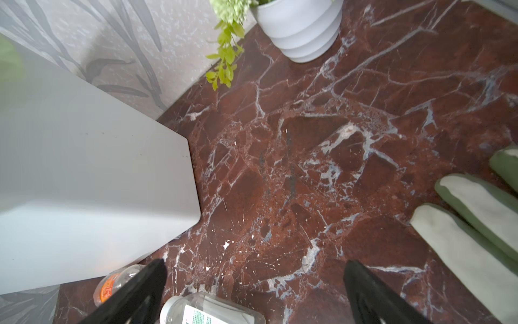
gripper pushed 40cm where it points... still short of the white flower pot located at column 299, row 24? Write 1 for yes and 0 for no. 0
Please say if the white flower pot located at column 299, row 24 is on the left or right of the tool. right
